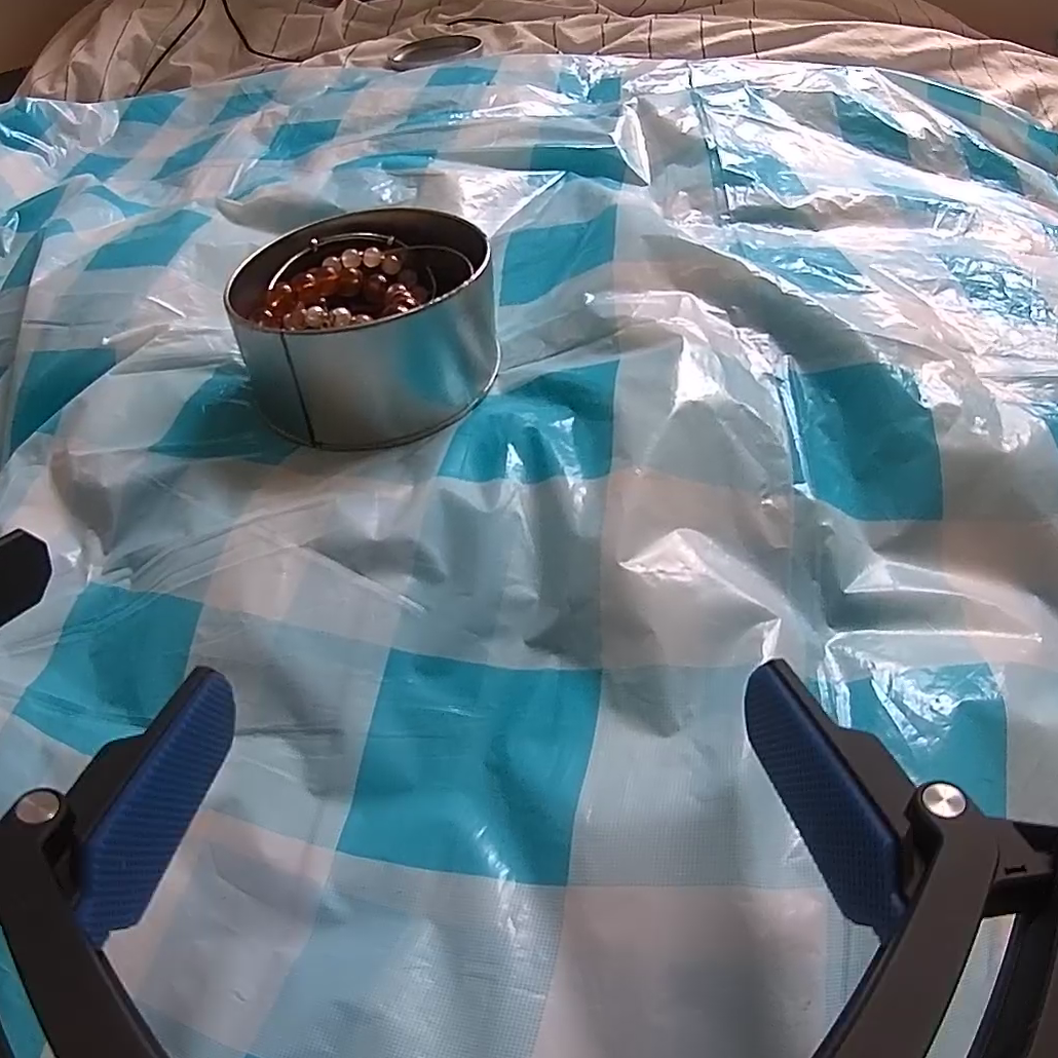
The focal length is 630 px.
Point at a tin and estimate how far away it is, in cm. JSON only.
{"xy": [373, 367], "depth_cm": 19.7}
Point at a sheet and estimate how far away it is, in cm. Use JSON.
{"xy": [693, 529], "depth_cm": 16.7}
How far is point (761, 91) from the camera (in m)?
0.362
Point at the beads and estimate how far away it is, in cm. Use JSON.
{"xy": [344, 288], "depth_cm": 23.1}
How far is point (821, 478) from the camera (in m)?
0.174
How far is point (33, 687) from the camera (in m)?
0.156
